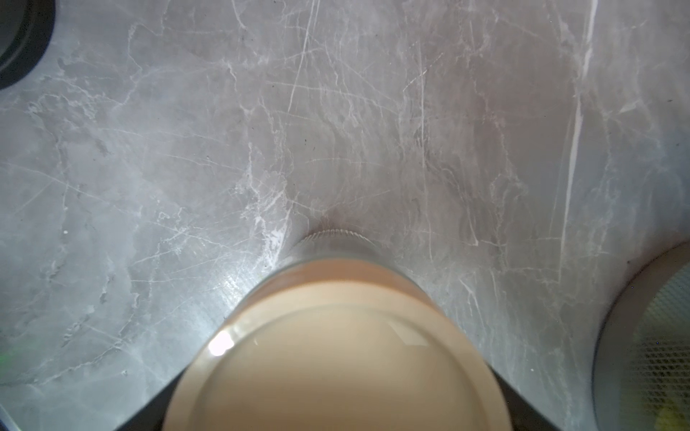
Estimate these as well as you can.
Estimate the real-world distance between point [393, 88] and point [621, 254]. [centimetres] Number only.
21
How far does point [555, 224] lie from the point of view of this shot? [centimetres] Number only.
18
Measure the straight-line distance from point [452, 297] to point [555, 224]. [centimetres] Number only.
9
